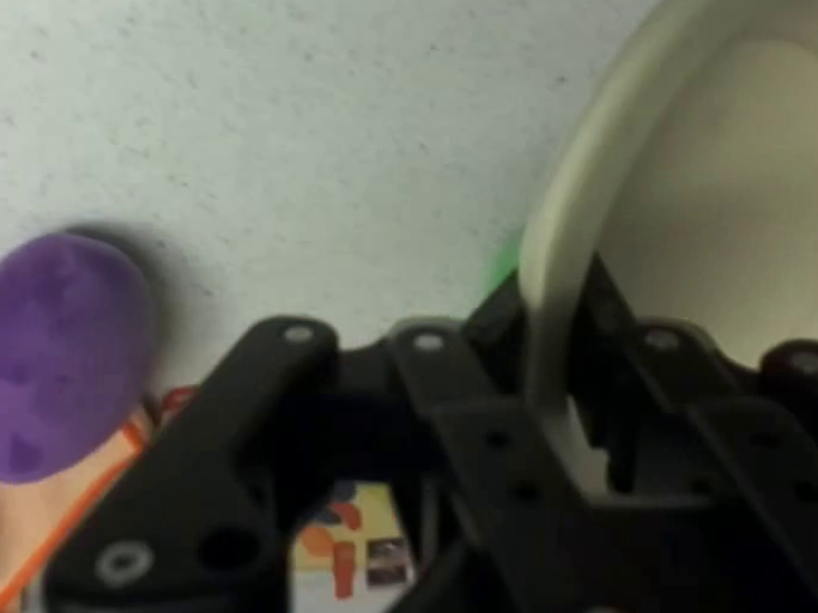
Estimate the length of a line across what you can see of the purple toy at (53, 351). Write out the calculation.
Real size ≈ 8.7 cm
Edge pixels: (30, 483), (75, 233)
Size in pixels = √((75 − 30)² + (483 − 233)²) = 254 px
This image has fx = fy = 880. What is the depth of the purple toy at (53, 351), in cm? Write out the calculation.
Depth = focal length × real size / size in pixels = 880 × 8.7 / 254 = 30.1 cm
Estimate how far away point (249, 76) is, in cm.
31.2
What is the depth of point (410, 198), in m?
0.342
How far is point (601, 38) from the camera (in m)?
0.314
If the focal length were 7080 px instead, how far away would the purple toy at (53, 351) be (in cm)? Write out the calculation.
Depth = focal length × real size / size in pixels = 7080 × 8.7 / 254 = 242.5 cm
